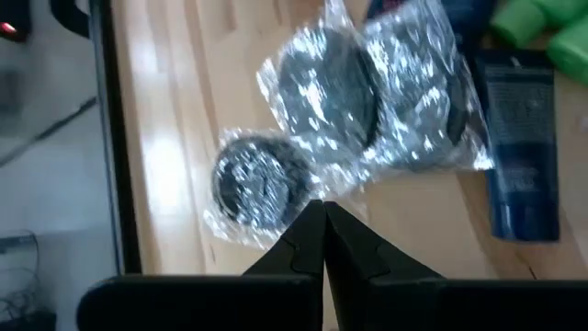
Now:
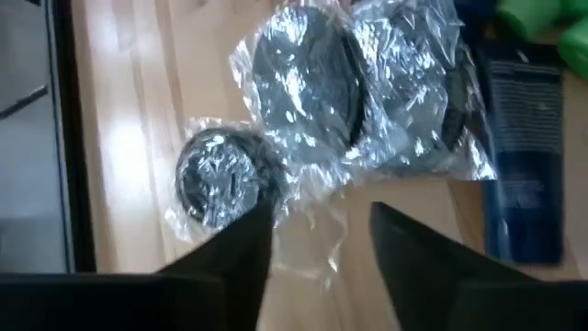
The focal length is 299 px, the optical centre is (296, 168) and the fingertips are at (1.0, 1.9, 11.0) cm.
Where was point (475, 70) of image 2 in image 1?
[471, 76]
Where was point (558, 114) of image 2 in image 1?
[550, 109]
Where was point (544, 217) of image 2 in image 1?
[541, 199]
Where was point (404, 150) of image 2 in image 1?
[415, 147]
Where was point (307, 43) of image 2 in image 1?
[326, 59]
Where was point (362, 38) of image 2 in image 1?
[374, 52]
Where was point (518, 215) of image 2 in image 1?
[518, 199]
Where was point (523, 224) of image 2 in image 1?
[522, 206]
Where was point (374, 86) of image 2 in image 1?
[386, 94]
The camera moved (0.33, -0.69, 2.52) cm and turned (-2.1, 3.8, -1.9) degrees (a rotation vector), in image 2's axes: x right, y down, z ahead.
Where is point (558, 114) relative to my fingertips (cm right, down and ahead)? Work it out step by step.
Same point in image 1: (550, 109)
Lens distortion: small
Without the rotation = (550, 109) rotated by (2.1, -3.8, 1.9) degrees = (521, 109)
Shift in x = 521 - 558 = -37 px
Pixels from centre = 521 - 296 = 225 px
Depth = (focal length · move right - pixels from centre · move ahead) / shift = (299 · 0.33 - 225 · 2.52) / (-37) = (98.67 - 567) / (-37) = -468.33 / (-37) = 12.7 cm
Right of the camera ≈ 11.3 cm
Down from the camera ≈ -2.3 cm
Offset = (right, down, depth) - fingertips = (11.3, -2.3, 12.7) - (1.0, 1.9, 11.0) = (10.3, -4.2, 1.7) cm
Between the fingers? no
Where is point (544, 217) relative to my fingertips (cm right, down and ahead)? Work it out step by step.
Same point in image 1: (541, 199)
Lens distortion: small
Without the rotation = (541, 199) rotated by (2.1, -3.8, 1.9) degrees = (508, 194)
Shift in x = 508 - 544 = -36 px
Pixels from centre = 508 - 296 = 212 px
Depth = (focal length · move right - pixels from centre · move ahead) / shift = (299 · 0.33 - 212 · 2.52) / (-36) = (98.67 - 534.24) / (-36) = -435.57 / (-36) = 12.1 cm
Right of the camera ≈ 10.2 cm
Down from the camera ≈ 2.0 cm
Offset = (right, down, depth) - fingertips = (10.2, 2.0, 12.1) - (1.0, 1.9, 11.0) = (9.2, 0.1, 1.1) cm
Between the fingers? no
